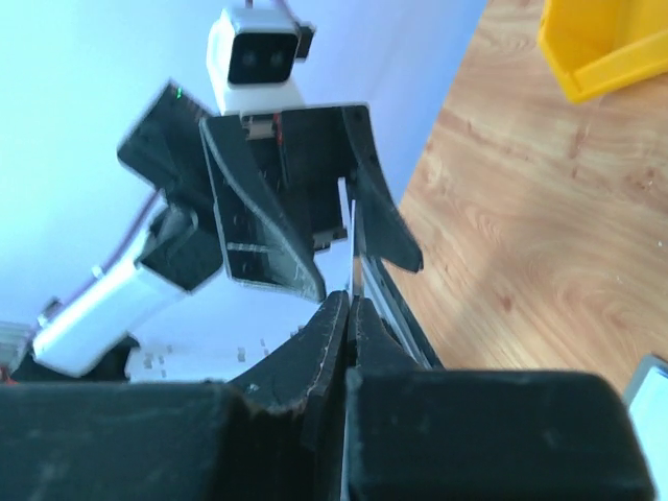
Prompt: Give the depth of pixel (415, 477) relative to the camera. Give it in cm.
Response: approximately 2.9cm

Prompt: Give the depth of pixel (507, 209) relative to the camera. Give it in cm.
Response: approximately 47.9cm

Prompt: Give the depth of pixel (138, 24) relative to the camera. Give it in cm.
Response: approximately 64.1cm

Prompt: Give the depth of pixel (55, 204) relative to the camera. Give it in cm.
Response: approximately 72.7cm

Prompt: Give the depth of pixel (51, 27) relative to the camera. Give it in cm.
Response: approximately 62.9cm

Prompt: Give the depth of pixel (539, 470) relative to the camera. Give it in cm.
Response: approximately 2.8cm

